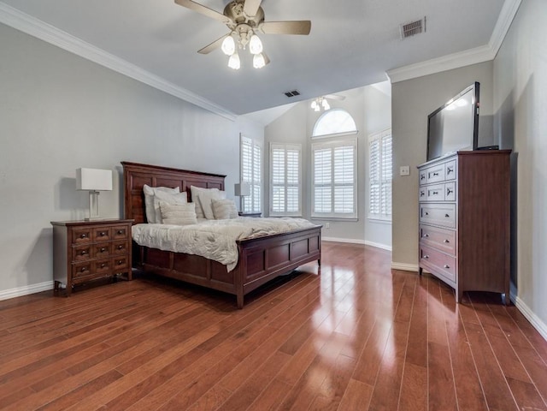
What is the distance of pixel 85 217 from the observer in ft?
10.1

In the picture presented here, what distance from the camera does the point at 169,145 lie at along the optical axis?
4.27 meters

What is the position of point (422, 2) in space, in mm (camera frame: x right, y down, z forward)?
(1419, -1923, 2496)

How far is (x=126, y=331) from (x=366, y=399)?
1700 millimetres

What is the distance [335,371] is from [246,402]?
1.78 feet

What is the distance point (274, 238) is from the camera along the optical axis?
2.87m

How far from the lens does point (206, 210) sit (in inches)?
169

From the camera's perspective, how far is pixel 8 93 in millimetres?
2633

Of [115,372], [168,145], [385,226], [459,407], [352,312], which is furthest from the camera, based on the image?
[385,226]

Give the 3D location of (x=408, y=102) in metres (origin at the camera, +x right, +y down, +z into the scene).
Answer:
(1.90, -1.45, 3.71)

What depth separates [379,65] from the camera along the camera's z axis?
362 centimetres

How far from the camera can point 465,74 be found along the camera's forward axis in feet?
11.0

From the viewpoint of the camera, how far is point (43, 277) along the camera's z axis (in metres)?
2.86

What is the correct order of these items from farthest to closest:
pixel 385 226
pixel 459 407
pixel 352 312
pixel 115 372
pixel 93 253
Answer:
1. pixel 385 226
2. pixel 93 253
3. pixel 352 312
4. pixel 115 372
5. pixel 459 407

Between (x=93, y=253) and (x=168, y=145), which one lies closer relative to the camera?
(x=93, y=253)

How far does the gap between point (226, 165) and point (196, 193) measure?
133cm

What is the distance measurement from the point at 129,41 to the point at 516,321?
477 centimetres

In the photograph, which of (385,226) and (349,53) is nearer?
(349,53)

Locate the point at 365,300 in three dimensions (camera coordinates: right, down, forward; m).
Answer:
(0.92, 0.94, 2.62)

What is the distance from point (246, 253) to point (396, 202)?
2.46 metres

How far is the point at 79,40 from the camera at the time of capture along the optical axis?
307 cm

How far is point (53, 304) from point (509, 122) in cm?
485

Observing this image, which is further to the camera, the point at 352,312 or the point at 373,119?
the point at 373,119
